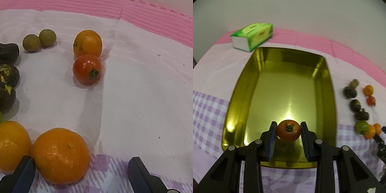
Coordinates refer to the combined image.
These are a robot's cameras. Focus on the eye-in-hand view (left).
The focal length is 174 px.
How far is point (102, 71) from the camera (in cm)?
19.0
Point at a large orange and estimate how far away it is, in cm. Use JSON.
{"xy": [62, 155], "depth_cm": 10.9}
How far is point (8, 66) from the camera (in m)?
0.17
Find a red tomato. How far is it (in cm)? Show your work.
Pixel: (87, 70)
Edges: (87, 54), (87, 85)
Size in pixels = 85 - 54 = 31 px
Real size ≈ 3.2 cm
Depth = focal length × real size / size in pixels = 174 × 3.2 / 31 = 18.0 cm
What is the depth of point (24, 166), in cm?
10.3
